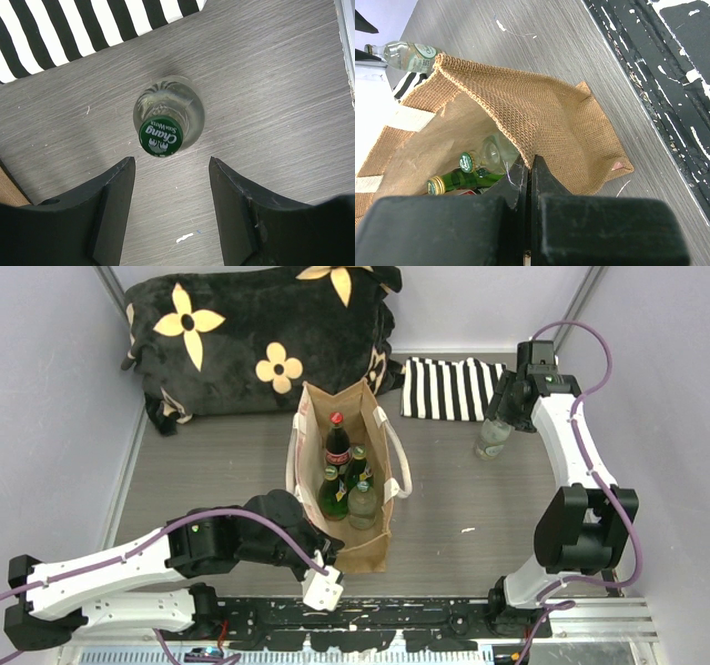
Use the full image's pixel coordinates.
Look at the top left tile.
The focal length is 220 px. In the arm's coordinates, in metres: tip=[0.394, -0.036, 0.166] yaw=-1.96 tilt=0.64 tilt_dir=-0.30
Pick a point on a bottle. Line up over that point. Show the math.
Bottle: at (166, 119)
Where the gripper would land: (180, 122)
Offset right in the picture ≈ -0.001 m
Offset up in the picture ≈ 0.032 m
Picture right, in the arm's axes = (cos(yaw), sin(yaw)) = (cos(-1.96), sin(-1.96)) = (-0.379, -0.925)
Picture up, in the arm's axes = (-sin(yaw), cos(yaw)) = (0.925, -0.379)
Move = offset right × picture right + offset up × picture up = -0.001 × (-0.379, -0.925) + 0.032 × (0.925, -0.379) = (0.030, -0.011) m
Goal = tip + move = (0.394, -0.036) + (0.030, -0.011) = (0.424, -0.047) m
Distance to move = √(0.030² + (-0.011)²) = 0.032 m
Lined up to begin with (within 0.02 m)? 0.032 ≥ 0.02, so no
